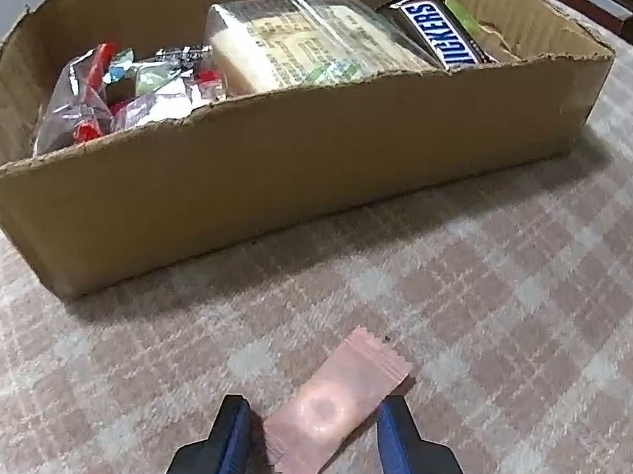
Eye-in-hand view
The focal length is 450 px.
If the robot picked up the cardboard box at column 120, row 205, it would carry it to the pink snack packet at column 304, row 433 by moving it to the right in the frame.
In this shot, the vertical image direction of the cardboard box at column 120, row 205 with respect to the pink snack packet at column 304, row 433 is up.
